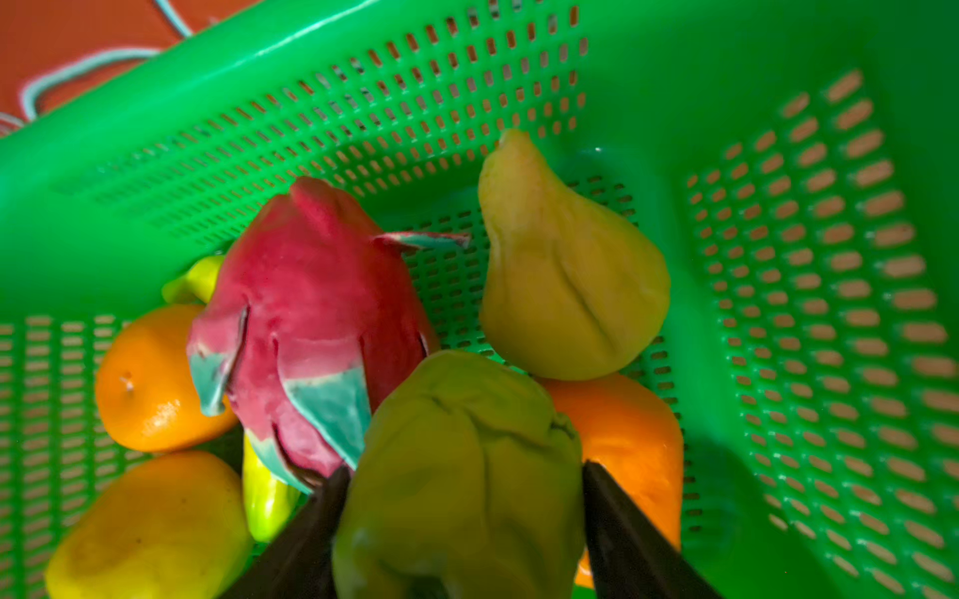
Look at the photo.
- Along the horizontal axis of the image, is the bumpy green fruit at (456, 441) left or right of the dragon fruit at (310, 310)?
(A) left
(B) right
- (B)
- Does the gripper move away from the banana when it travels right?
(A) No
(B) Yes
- (B)
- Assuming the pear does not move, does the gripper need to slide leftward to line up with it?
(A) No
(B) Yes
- (A)
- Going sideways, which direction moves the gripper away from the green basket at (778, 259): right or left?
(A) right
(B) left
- (B)
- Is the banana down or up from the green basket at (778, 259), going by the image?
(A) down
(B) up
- (A)
